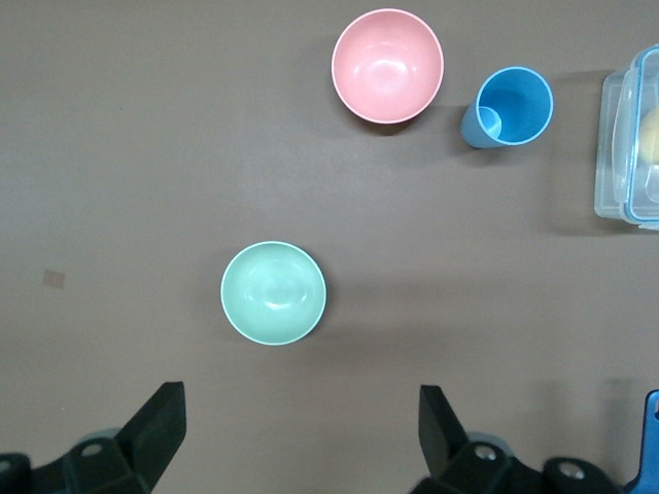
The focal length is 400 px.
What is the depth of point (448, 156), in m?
0.538
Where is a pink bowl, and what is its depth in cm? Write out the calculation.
Pixel: (387, 59)
Edges: (332, 65), (443, 65)
Size in the image = 443 - 332 = 111 px
Actual size: about 13.5 cm
Depth = focal length * actual size / size in the image = 400 * 13.5 / 111 = 48.6 cm
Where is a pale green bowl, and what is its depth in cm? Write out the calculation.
Pixel: (273, 292)
Edges: (236, 256), (310, 330)
Size in the image = sqrt((310 - 236)^2 + (330 - 256)^2) = 105 px
Actual size: about 13.7 cm
Depth = focal length * actual size / size in the image = 400 * 13.7 / 105 = 52.2 cm
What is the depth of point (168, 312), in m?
0.569
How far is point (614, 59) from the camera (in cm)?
52.1
